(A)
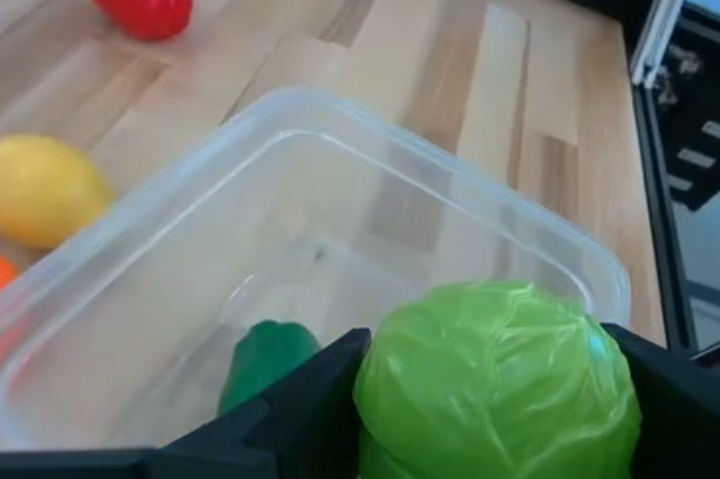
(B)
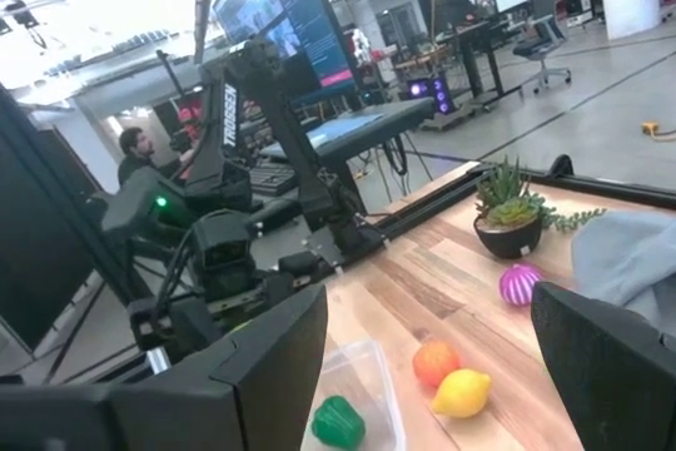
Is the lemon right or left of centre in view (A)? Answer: left
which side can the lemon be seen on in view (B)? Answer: right
